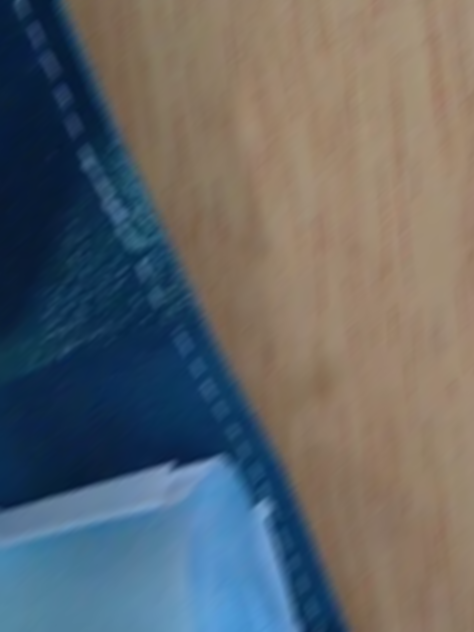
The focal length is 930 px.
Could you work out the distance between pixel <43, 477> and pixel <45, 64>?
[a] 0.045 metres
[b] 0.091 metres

a

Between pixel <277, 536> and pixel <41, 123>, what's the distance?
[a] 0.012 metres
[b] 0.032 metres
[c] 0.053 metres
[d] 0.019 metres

c

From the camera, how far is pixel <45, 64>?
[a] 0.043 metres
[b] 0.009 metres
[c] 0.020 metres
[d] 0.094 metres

d

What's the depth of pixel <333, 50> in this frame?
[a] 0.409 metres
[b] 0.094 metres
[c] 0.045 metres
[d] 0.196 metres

b

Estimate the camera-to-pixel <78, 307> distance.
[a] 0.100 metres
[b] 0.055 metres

a

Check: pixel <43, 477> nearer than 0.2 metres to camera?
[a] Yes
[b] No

a

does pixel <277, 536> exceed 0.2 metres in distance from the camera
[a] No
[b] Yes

a

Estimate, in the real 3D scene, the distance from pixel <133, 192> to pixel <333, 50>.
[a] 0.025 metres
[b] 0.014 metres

a

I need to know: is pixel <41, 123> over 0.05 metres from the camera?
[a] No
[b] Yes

b

